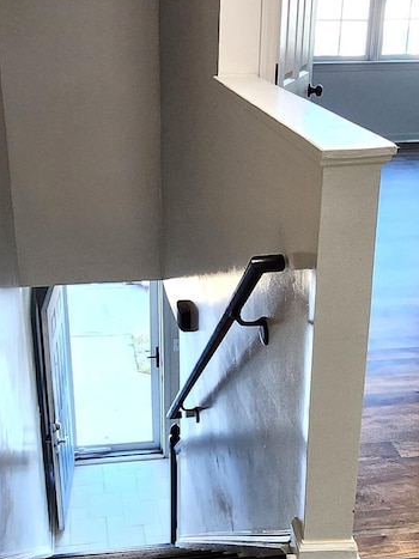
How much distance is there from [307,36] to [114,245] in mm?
1959

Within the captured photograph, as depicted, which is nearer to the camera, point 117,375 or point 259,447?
point 259,447

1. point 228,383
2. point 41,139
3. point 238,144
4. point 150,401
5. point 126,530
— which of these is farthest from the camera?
point 150,401

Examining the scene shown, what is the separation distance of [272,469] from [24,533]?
7.58ft

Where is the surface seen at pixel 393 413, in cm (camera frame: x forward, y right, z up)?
(272, 65, -47)

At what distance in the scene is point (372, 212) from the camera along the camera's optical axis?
1631 mm

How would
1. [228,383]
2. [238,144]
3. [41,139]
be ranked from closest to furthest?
[238,144] < [228,383] < [41,139]

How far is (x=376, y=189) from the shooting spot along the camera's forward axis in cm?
162

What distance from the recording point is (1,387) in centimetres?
345

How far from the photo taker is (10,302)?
13.0 ft

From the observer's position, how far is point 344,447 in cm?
184

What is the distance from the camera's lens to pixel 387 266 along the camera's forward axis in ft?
13.8

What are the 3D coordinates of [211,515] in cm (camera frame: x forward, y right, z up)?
(352, 1, -108)

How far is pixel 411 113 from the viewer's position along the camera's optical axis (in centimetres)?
752

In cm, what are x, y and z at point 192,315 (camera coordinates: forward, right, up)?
(362, -8, -17)

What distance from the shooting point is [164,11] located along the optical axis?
396 centimetres

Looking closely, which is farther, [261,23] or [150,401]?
[150,401]

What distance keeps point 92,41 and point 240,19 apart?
1.85 meters

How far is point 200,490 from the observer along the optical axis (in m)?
3.84

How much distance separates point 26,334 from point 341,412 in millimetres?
3245

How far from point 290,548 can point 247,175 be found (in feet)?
3.47

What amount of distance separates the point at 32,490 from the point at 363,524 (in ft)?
9.65

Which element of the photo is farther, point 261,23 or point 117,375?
point 117,375
